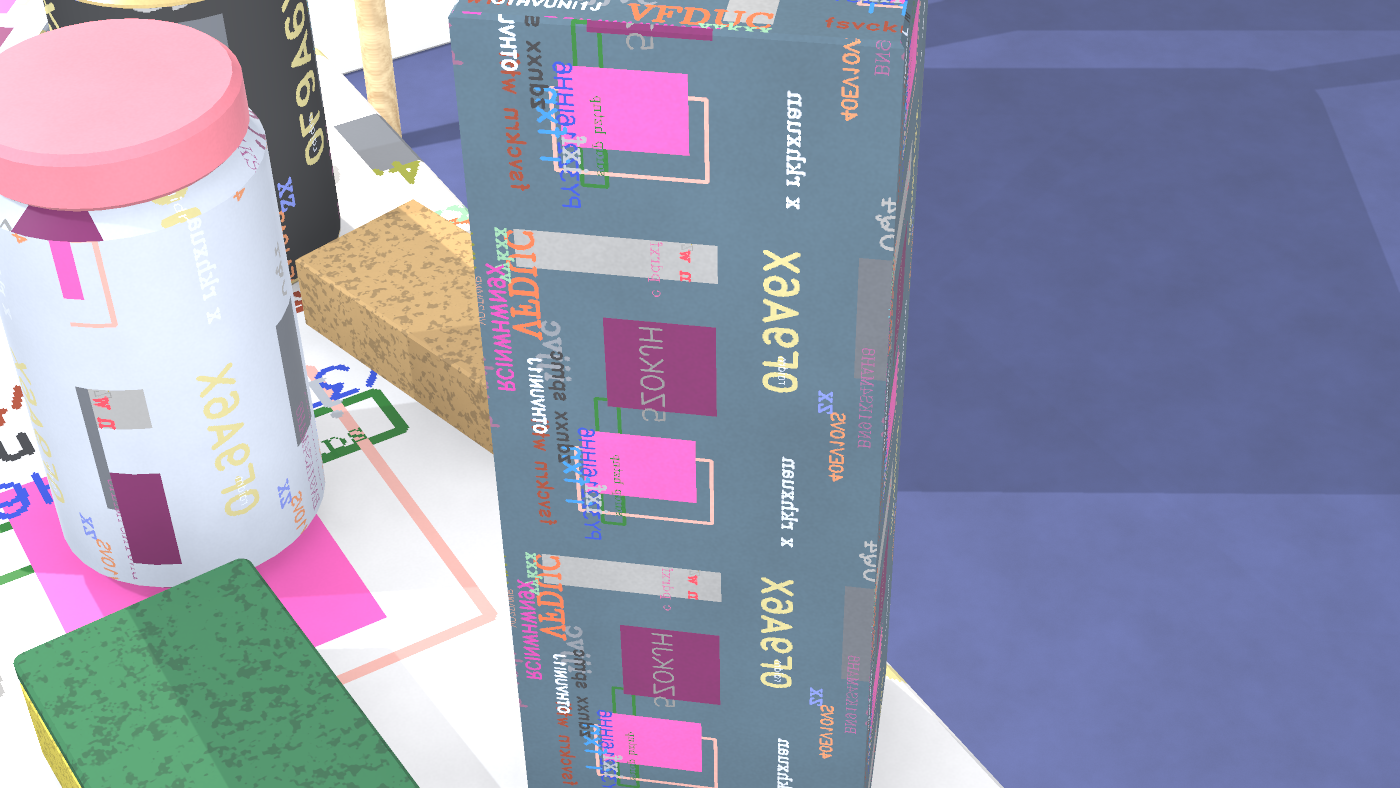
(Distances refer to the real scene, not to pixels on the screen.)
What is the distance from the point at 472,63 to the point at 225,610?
0.193m

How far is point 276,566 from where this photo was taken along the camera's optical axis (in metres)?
0.539

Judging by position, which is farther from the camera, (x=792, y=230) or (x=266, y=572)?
(x=266, y=572)

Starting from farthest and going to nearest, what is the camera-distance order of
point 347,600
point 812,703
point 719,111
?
point 347,600, point 812,703, point 719,111

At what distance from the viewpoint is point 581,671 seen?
425 mm

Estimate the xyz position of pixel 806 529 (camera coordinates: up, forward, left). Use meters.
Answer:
(-0.026, 0.389, -0.020)

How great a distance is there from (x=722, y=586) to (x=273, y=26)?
0.261m

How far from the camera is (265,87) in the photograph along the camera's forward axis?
588 millimetres

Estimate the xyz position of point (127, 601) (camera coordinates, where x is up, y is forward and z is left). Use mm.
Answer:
(-54, 529, 148)

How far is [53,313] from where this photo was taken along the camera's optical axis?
471 mm

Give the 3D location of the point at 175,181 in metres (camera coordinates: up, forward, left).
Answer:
(0.048, 0.458, 0.118)

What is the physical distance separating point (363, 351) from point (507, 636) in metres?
0.121

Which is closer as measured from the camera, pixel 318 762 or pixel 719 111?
pixel 719 111

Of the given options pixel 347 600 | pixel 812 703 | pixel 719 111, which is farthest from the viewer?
pixel 347 600

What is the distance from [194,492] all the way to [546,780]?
12.4 cm

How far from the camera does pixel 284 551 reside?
1.781 ft

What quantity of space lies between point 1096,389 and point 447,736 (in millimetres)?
1254

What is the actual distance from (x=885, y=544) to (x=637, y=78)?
0.445ft

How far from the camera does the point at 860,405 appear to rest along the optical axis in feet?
1.207

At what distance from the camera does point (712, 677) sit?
1.377 feet

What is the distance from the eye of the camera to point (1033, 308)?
69.63 inches

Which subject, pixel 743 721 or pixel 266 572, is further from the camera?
pixel 266 572

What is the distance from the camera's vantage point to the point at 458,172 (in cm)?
194.8
